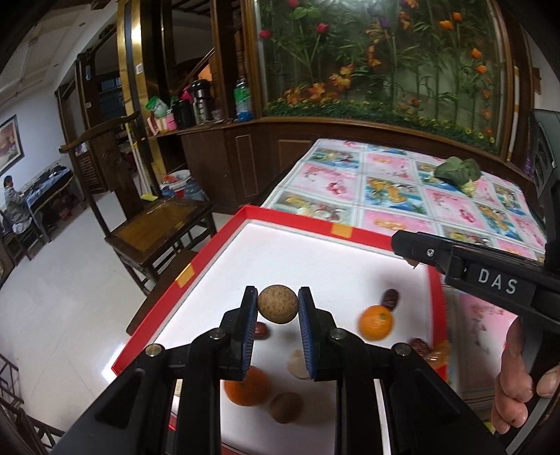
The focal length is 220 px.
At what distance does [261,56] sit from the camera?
3.490 feet

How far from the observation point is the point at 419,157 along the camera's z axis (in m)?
0.508

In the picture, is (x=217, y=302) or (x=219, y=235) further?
(x=219, y=235)

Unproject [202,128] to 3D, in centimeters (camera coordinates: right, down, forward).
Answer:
(-51.7, -74.6, 129.3)

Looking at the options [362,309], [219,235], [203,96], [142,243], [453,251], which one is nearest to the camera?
[453,251]

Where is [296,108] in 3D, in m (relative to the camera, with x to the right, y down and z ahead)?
(0.123, -0.838, 1.232)

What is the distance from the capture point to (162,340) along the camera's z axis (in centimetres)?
16.9

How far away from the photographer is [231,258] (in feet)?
0.834

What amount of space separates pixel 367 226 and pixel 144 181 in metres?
1.988

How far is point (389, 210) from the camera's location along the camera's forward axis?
33.7cm

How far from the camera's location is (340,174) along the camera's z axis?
0.451m

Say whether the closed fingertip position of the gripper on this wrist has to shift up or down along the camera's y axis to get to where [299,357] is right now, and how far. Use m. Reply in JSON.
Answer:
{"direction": "down", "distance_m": 0.059}

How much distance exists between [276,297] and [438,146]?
1.427m

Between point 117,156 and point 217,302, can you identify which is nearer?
point 217,302

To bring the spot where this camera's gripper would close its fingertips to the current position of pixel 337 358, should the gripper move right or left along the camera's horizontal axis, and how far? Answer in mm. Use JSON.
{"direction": "right", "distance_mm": 22}

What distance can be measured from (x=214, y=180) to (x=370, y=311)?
158.6 cm

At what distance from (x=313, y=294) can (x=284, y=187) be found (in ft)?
0.783

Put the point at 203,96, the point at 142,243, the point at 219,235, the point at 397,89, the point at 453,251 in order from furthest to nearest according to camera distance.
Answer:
1. the point at 203,96
2. the point at 397,89
3. the point at 142,243
4. the point at 219,235
5. the point at 453,251

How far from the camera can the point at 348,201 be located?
36.4 centimetres

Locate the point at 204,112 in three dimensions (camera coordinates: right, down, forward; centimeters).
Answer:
(-59.3, -100.0, 146.4)

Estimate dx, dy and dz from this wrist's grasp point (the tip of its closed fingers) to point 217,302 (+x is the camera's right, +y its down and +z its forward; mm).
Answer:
(-61, 32, 76)

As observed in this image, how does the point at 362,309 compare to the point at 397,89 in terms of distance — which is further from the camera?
the point at 397,89

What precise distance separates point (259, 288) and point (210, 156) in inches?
57.06

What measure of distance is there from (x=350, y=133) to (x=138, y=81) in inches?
73.02

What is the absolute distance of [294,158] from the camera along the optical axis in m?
1.412

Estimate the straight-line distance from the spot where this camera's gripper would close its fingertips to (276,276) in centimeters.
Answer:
10.2

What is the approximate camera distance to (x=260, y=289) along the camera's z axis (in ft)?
0.719
